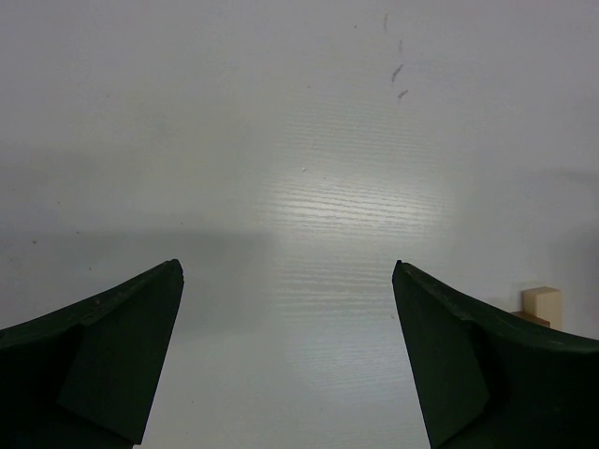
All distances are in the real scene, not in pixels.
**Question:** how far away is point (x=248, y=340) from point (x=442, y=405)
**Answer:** Around 19.1 centimetres.

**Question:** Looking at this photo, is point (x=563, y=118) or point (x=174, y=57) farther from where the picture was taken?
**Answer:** Point (x=563, y=118).

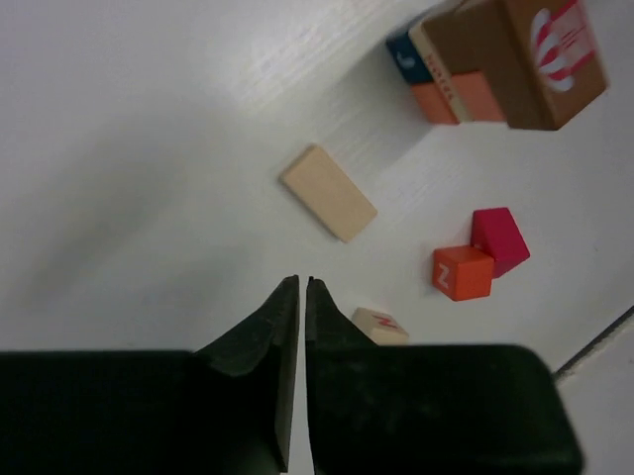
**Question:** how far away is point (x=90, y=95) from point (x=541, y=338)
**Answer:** Around 38.3 centimetres.

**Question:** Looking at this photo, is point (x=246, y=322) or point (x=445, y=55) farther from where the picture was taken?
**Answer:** Point (x=445, y=55).

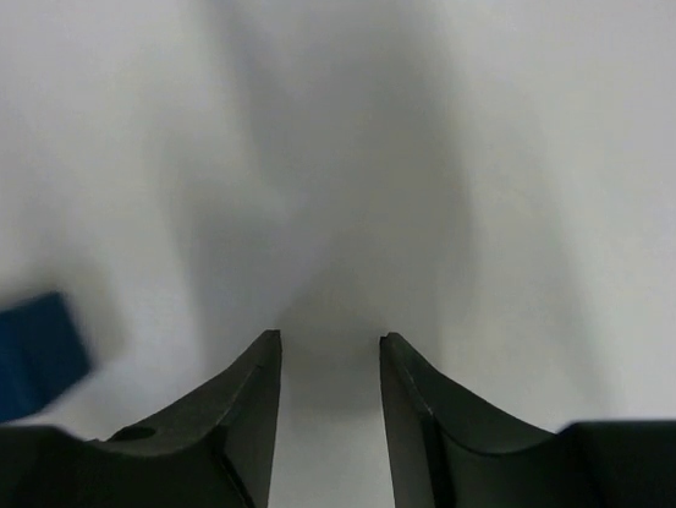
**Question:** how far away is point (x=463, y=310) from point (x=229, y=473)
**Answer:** Around 9.6 centimetres.

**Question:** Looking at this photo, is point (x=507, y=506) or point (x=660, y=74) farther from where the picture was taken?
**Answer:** Point (x=660, y=74).

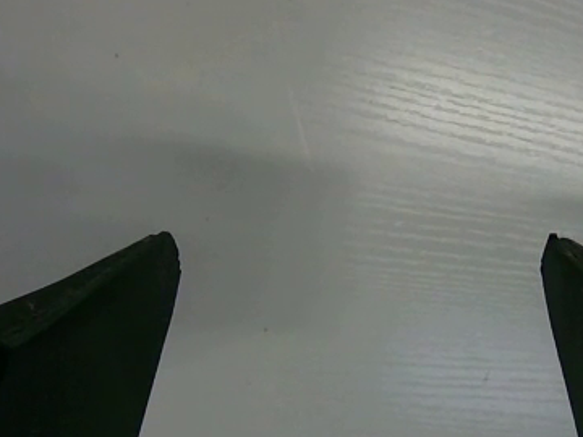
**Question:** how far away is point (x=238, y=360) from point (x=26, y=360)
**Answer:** Around 17.1 centimetres.

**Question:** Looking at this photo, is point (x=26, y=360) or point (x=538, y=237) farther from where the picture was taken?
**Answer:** Point (x=538, y=237).

